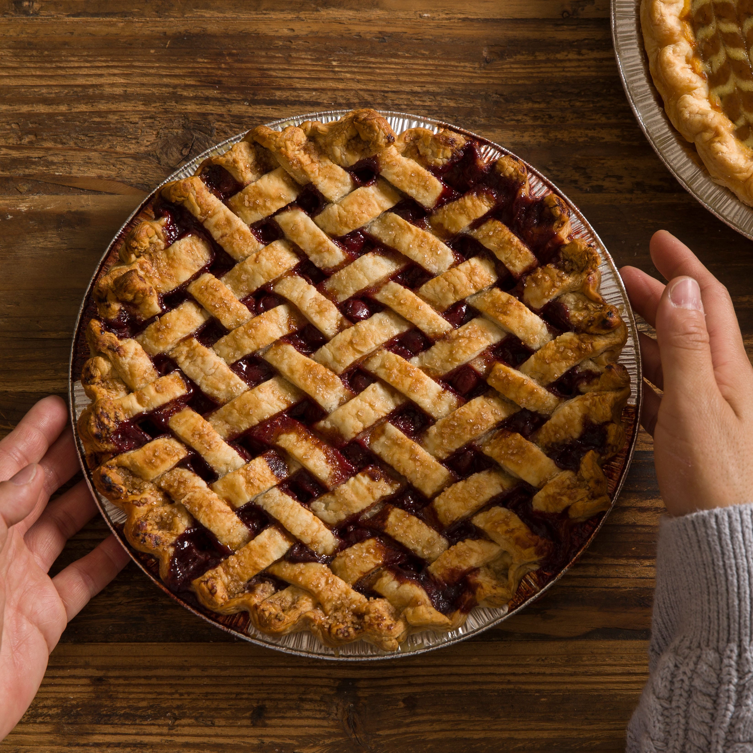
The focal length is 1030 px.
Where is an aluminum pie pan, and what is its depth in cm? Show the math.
Position in the image: (475, 615)
Edge pixels: (136, 561), (615, 272)
Apparent span = sqrt((615 - 136)^2 + (561 - 272)^2) = 559 px
True span: about 25.1 cm
Distance = focal length * true span / apparent span = 1030 * 25.1 / 559 = 46.2 cm
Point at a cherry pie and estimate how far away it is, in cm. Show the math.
Position in the image: (353, 381)
Edge pixels: (86, 388), (628, 377)
Apparent span = sqrt((628 - 86)^2 + (388 - 377)^2) = 542 px
True span: about 23.4 cm
Distance = focal length * true span / apparent span = 1030 * 23.4 / 542 = 44.5 cm
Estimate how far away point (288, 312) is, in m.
0.452
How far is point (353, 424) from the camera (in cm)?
44.1
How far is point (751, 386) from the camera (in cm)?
43.4
